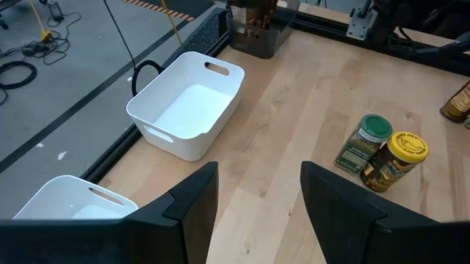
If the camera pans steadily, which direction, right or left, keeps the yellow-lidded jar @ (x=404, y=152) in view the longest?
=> Right.
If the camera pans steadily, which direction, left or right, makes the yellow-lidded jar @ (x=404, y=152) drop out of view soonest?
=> Left.
